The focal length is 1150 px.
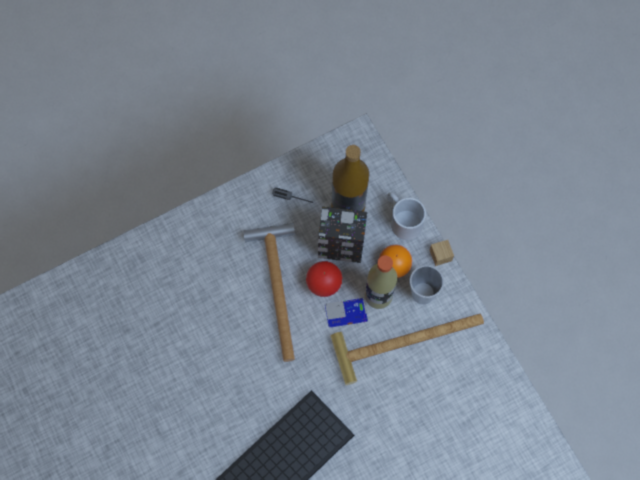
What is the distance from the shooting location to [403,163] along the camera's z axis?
133.94 inches

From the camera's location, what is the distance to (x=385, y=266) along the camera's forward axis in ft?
7.420

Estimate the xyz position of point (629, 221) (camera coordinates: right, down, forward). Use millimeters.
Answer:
(899, -54, 3348)

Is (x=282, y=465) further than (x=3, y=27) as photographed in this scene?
No

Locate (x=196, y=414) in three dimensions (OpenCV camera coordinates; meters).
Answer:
(-0.257, 0.363, 2.395)

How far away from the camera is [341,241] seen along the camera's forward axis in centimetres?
238.6

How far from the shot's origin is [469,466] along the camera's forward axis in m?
2.365

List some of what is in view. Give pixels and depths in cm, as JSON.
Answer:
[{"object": "bottle", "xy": [381, 283], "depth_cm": 232.3}, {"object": "hammer", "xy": [394, 343], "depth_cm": 242.2}]

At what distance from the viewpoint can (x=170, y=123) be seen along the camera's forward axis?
343.8 cm

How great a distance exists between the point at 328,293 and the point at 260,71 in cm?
124.9

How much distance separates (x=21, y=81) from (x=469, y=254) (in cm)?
143.9

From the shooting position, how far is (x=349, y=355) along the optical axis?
2413mm

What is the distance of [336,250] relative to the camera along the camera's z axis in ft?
8.020

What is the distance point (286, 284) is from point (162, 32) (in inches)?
52.92

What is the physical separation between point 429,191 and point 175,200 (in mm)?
742

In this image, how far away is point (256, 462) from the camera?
7.700 ft

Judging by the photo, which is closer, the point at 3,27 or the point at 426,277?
the point at 426,277
